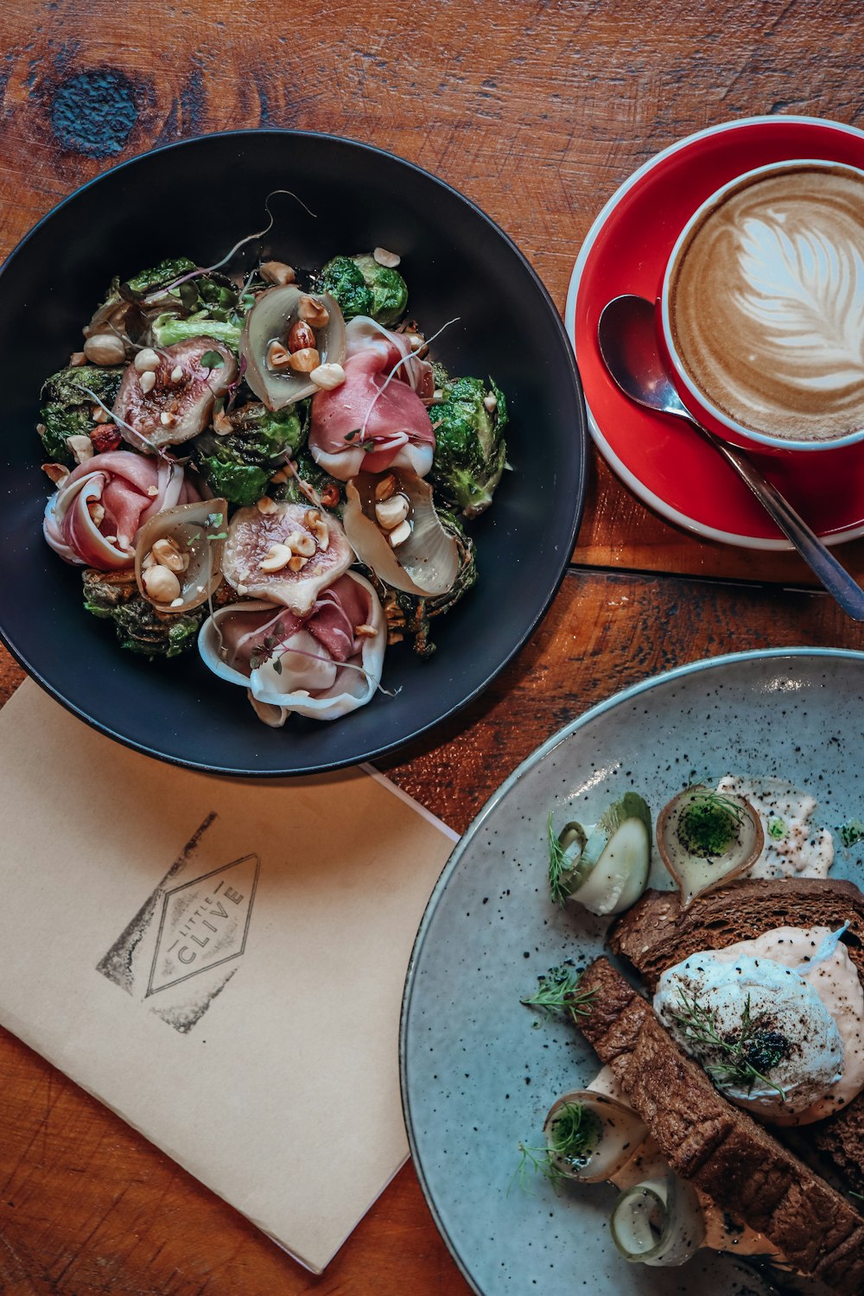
gripper opening for the halved fig seen at x=285, y=554 - 4.4cm
the prosciutto slice seen at x=302, y=652 distance from lens - 43.0cm
the pickled shallot ring seen at x=416, y=551 long side - 5.0cm
distance camera to the pickled shallot ring seen at x=416, y=551 - 43.5cm
